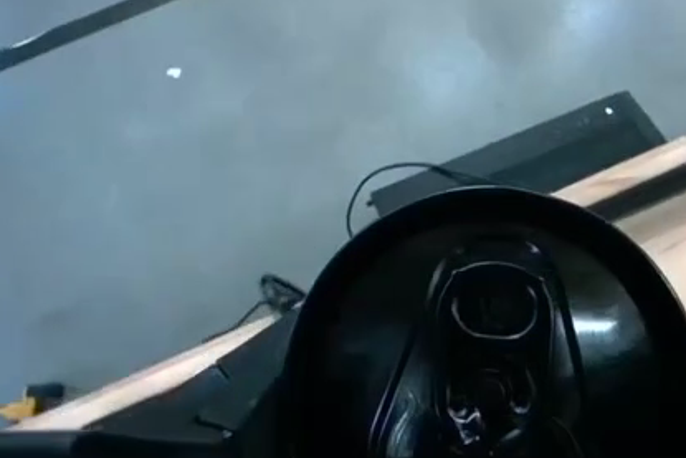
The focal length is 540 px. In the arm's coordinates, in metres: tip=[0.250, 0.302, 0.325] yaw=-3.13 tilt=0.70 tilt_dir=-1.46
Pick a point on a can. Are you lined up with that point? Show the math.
Can: pixel (495, 364)
Going straight down, the gripper lands at: (472, 322)
Gap right in the picture: about 0.003 m
Gap up in the picture: about -0.012 m
Picture right, in the arm's axes = (cos(yaw), sin(yaw)) = (cos(-3.13), sin(-3.13)) = (-1.000, -0.012)
Picture up, in the arm's axes = (-sin(yaw), cos(yaw)) = (0.012, -1.000)
Move = gap right * picture right + gap up * picture up = 0.003 * (-1.000, -0.012) + (-0.012) * (0.012, -1.000) = (-0.003, 0.012) m
Target = tip + move = (0.250, 0.302) + (-0.003, 0.012) = (0.247, 0.314) m
Length of the move = sqrt((-0.003)^2 + 0.012^2) = 0.012 m
Lined up (within 0.02 m)? 0.012 < 0.02, so yes
